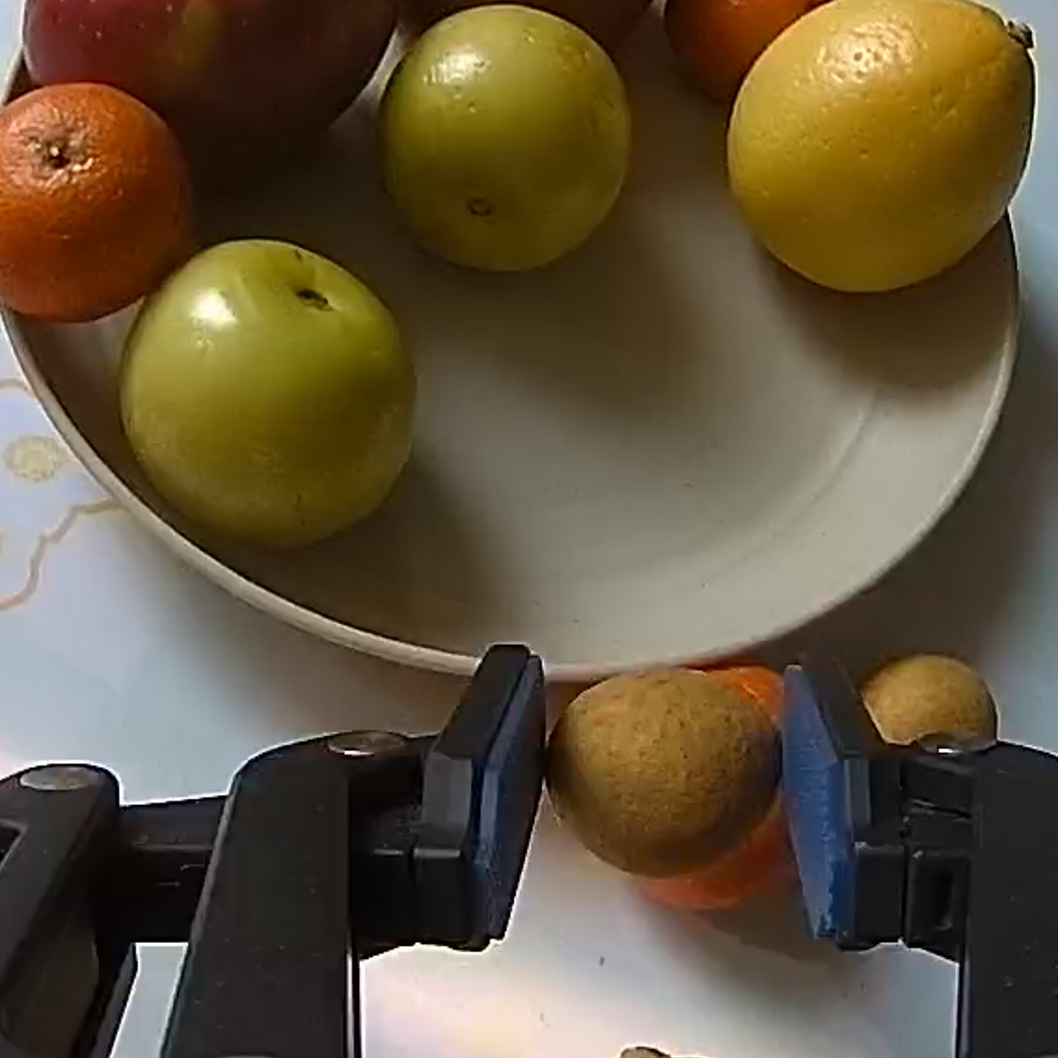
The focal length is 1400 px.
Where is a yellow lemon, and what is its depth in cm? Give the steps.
Position in the image: (881, 133)
Endpoints: (725, 140), (1030, 140)
Size in pixels = 1030 - 725 = 305 px
Real size: about 5.7 cm
Distance = focal length * real size / size in pixels = 1400 * 5.7 / 305 = 26.2 cm
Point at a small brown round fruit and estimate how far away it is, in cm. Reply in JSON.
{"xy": [664, 770], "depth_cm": 13.1}
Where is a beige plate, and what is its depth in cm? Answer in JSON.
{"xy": [682, 509], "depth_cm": 25.2}
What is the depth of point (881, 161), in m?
0.246
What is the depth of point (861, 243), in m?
0.257
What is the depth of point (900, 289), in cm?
28.4
